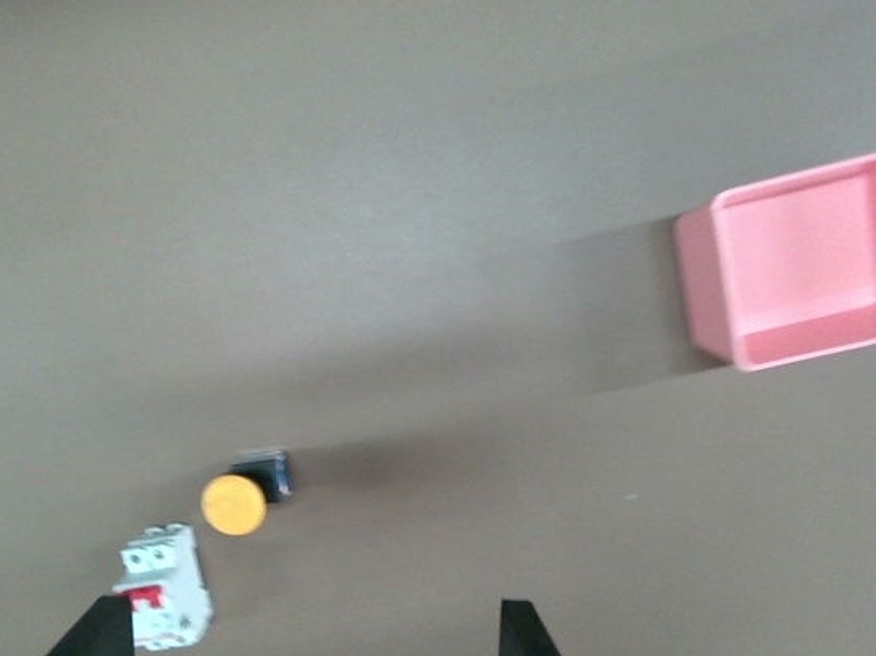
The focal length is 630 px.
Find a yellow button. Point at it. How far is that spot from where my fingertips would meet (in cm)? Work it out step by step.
Where the fingertips would meet: pixel (322, 616), depth ≈ 16.4 cm
Yellow button: pixel (233, 498), depth ≈ 38.6 cm
Forward = object depth - fingertip depth = 38.6 - 16.4 = 22.2 cm
Right of the fingertips ≈ -7.0 cm
Down from the fingertips ≈ 0.8 cm
Total distance = sqrt(forward^2 + right^2 + down^2) = sqrt(22.2^2 + (-7.0)^2 + 0.8^2) = 23.3 cm
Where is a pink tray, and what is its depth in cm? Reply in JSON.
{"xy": [776, 257], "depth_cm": 42.8}
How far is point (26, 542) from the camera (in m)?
0.48
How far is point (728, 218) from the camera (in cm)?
42.5
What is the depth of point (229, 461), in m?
0.46
